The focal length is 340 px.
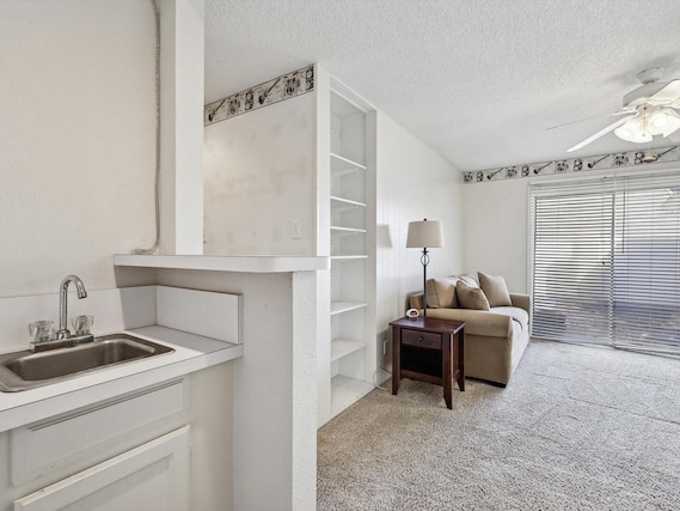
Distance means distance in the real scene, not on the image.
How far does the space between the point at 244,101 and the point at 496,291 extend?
320 centimetres

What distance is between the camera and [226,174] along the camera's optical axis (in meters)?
2.74

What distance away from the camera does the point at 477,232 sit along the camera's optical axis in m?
4.89

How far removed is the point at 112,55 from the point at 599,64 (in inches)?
104

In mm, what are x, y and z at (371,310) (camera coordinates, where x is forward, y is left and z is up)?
(2796, -254, -451)

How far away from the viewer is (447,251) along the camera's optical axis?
440cm

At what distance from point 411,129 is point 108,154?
2.67 metres

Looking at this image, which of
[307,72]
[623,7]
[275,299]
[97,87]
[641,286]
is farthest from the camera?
[641,286]

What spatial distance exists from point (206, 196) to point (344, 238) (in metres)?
1.23

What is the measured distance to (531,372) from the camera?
319 centimetres

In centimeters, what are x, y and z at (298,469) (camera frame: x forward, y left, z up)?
(103, 13, -65)

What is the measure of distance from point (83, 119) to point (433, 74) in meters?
1.99

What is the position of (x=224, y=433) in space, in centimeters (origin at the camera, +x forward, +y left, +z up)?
(113, 39, -59)

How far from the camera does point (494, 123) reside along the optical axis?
10.3 feet

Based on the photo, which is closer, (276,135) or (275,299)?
(275,299)

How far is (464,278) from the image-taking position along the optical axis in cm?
368

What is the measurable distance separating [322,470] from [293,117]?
2.13 m

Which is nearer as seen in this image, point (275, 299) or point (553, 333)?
point (275, 299)

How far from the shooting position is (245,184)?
8.53 feet

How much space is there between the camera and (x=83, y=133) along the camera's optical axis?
52.2 inches

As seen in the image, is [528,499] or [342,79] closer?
[528,499]

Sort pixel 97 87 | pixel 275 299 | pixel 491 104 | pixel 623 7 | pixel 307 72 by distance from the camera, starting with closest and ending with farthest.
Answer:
pixel 275 299, pixel 97 87, pixel 623 7, pixel 307 72, pixel 491 104

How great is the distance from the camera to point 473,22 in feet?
5.68
